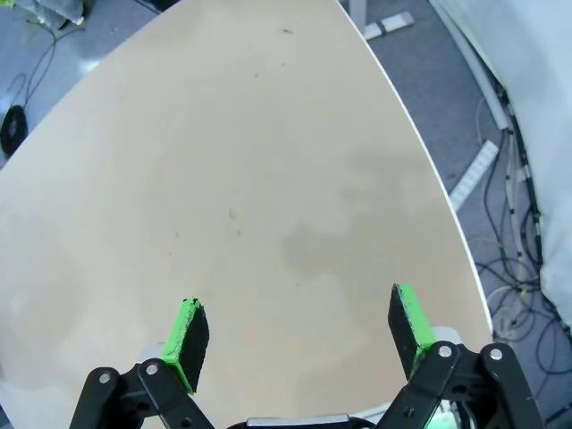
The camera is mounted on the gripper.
Say how far the bare table seen at (269, 179) is from the floor seen at (509, 232).
1: 2118 millimeters 2: 1132 millimeters
2
Say how far the surface at (530, 294) is from the surface at (169, 95).
1: 955 millimeters 2: 1374 millimeters 3: 1976 millimeters 4: 2841 millimeters
2
Say how far the surface at (314, 239) is from the surface at (185, 264).
1: 376 millimeters 2: 177 millimeters 3: 39 millimeters 4: 84 millimeters
2
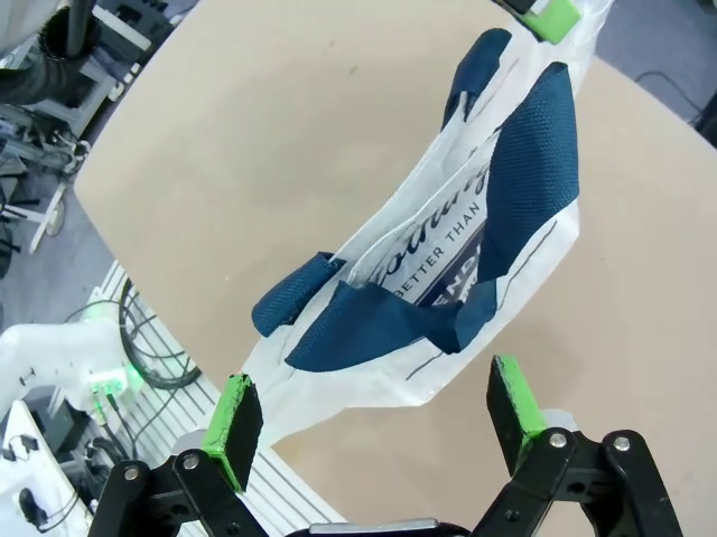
Say how far the surface at (440, 60) is from the surface at (89, 242).
1: 3057 millimeters 2: 1751 millimeters
2
Say how far the surface at (586, 337) is from the surface at (193, 278).
1: 454 millimeters 2: 125 millimeters 3: 239 millimeters
1
Say how far the surface at (674, 101) is from the surface at (658, 45).
1: 287 millimeters 2: 551 millimeters
1
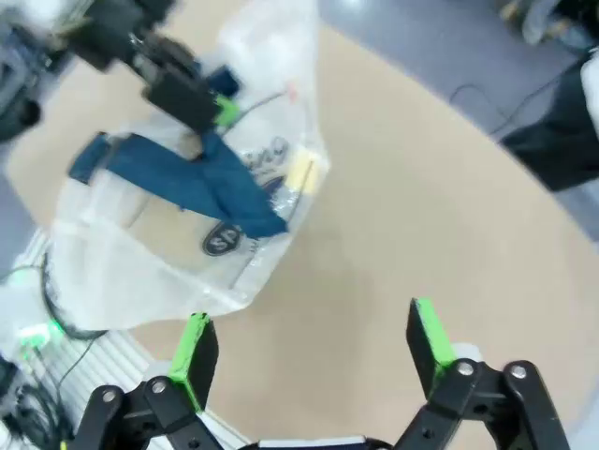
Say how far the shopping bag seen at (179, 225) is from the surface at (268, 284).
1: 409 millimeters 2: 97 millimeters 3: 253 millimeters 4: 157 millimeters
4
Say how far the surface at (13, 157) is from the surface at (202, 24).
1: 114 millimeters 2: 55 millimeters 3: 483 millimeters 4: 235 millimeters
3
Say how far the surface at (59, 337) is from the surface at (358, 16).
1: 4184 millimeters 2: 1922 millimeters 3: 9107 millimeters 4: 19825 millimeters
2
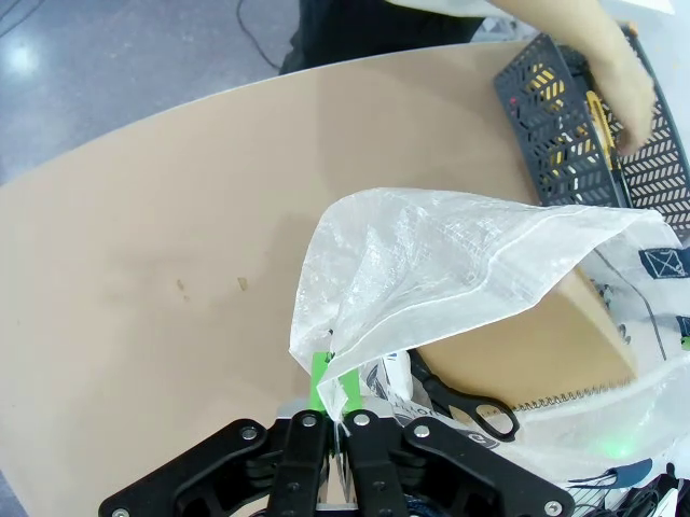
Say how far the surface at (653, 139) is from the surface at (70, 487).
1: 2391 millimeters 2: 857 millimeters 3: 1432 millimeters 4: 3995 millimeters
2
Say how far the surface at (140, 427) is from the surface at (104, 55).
1: 1381 millimeters 2: 2290 millimeters
1
Say how far the surface at (183, 352) is from the surface at (46, 324).
1: 153 millimeters 2: 281 millimeters
1
